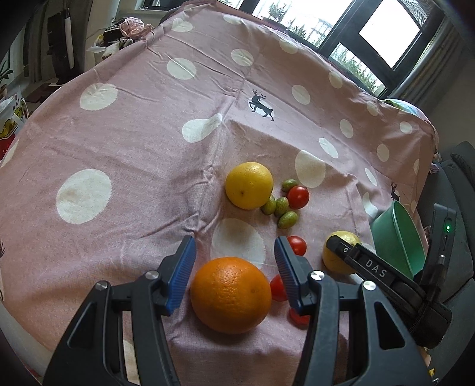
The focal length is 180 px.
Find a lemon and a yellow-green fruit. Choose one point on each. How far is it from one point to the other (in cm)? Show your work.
Lemon: pixel (249, 183), depth ≈ 18.1 cm
Yellow-green fruit: pixel (282, 202), depth ≈ 22.1 cm
Gap in the image plane ≈ 4.9 cm
Depth gap = 22.1 - 18.1 = 4.0 cm
Straight-line distance = sqrt(gap in the image plane^2 + depth gap^2) = sqrt(4.9^2 + 4.0^2) = 6.3 cm
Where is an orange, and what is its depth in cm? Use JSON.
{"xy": [231, 299], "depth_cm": 10.3}
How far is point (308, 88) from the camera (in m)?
0.46
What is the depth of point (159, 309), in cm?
6.0
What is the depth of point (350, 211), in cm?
26.9
